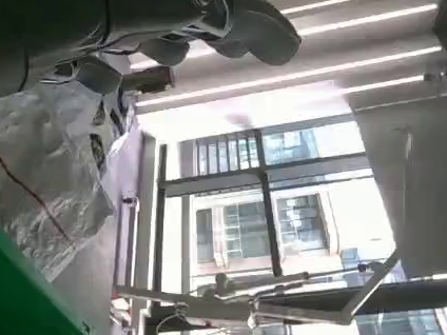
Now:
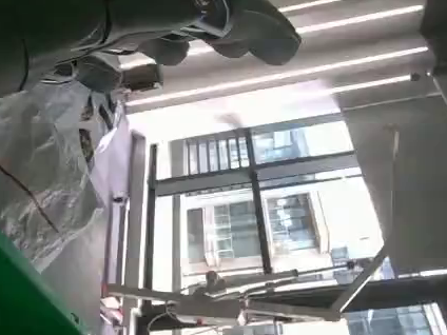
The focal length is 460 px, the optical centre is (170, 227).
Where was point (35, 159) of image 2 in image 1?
[46, 167]
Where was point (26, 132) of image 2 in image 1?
[38, 139]
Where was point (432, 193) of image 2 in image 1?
[445, 195]
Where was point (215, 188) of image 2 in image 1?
[225, 188]
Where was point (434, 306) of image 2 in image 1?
out of view
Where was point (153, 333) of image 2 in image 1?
out of view
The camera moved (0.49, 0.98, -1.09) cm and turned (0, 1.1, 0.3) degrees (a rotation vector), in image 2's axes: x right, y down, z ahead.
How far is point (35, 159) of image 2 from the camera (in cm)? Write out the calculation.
Same point in image 1: (46, 167)
Lens distortion: small
Corrected for the turn = (46, 167) rotated by (0, -1.1, -0.3) degrees = (36, 167)
Disparity in y = 167 - 159 = 8 px, too small to triangulate
Depth by eye ≈ 47.1 cm
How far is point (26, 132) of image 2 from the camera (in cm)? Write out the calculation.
Same point in image 1: (38, 139)
Lens distortion: small
Corrected for the turn = (38, 139) rotated by (0, -1.1, -0.3) degrees = (28, 139)
Disparity in y = 139 - 132 = 7 px, too small to triangulate
Depth by eye ≈ 46.5 cm
